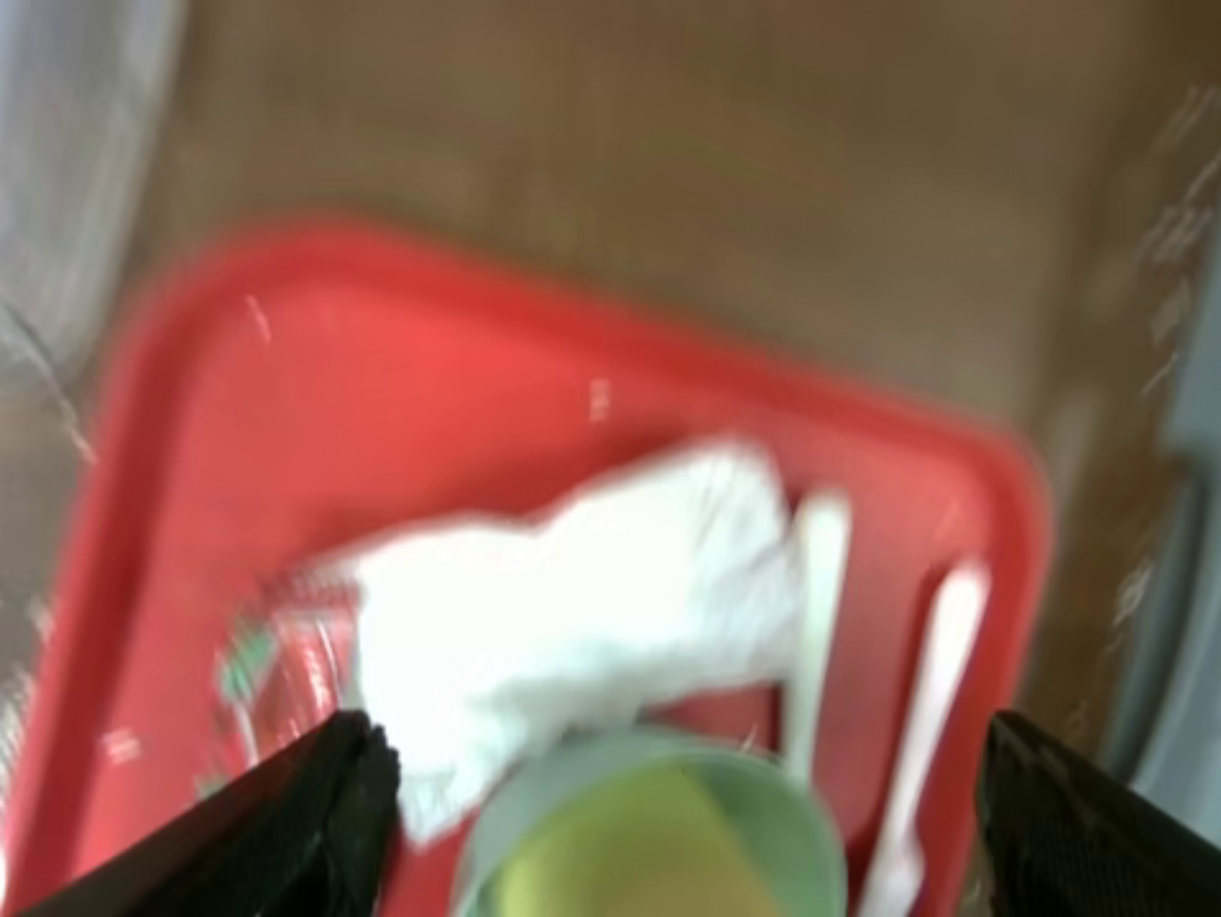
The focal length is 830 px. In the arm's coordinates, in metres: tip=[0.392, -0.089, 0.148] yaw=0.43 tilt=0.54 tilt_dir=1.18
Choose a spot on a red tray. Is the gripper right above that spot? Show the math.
Red tray: pixel (358, 381)
Spot straight below the gripper: (472, 538)
Offset right in the picture ≈ -0.027 m
Offset up in the picture ≈ 0.042 m
Picture right, in the arm's axes = (cos(yaw), sin(yaw)) = (cos(0.43), sin(0.43)) = (0.909, 0.417)
Picture up, in the arm's axes = (-sin(yaw), cos(yaw)) = (-0.417, 0.909)
Move = offset right × picture right + offset up × picture up = -0.027 × (0.909, 0.417) + 0.042 × (-0.417, 0.909) = (-0.042, 0.027) m
Target = tip + move = (0.392, -0.089) + (-0.042, 0.027) = (0.350, -0.062) m
Distance to move = √((-0.042)² + 0.027²) = 0.050 m
Lined up (within 0.02 m)? 0.050 ≥ 0.02, so no
